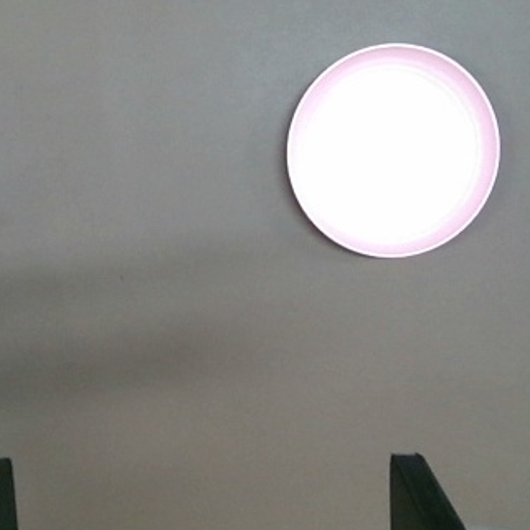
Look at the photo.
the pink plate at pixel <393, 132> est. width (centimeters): 19.5
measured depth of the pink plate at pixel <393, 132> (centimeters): 59.8
